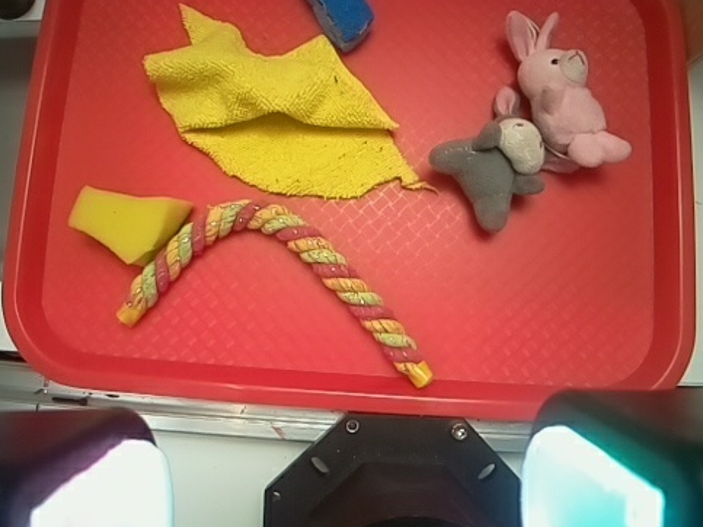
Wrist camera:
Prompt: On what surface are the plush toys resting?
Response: They are resting on a red tray with a textured surface.

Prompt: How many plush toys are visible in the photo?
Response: Two plush toys are visible.

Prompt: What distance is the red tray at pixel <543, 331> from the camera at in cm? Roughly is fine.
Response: 29 centimeters

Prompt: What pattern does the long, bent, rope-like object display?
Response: It displays a twisted spiral pattern of multicoloured bands.

